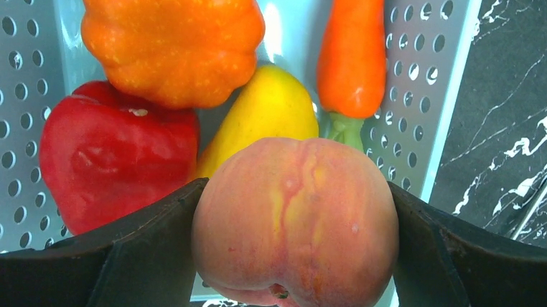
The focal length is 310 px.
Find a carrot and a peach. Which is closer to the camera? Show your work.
Carrot: at (352, 64), depth ≈ 17.6 cm
Peach: at (294, 223), depth ≈ 9.4 cm
Compare the depths: 9.4 < 17.6
Closer: peach
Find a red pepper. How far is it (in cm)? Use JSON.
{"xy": [119, 143], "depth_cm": 13.8}
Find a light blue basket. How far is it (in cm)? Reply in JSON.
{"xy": [432, 6], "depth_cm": 15.0}
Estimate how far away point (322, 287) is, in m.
0.09
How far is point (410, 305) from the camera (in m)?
0.11
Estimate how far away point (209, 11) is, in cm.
13.4
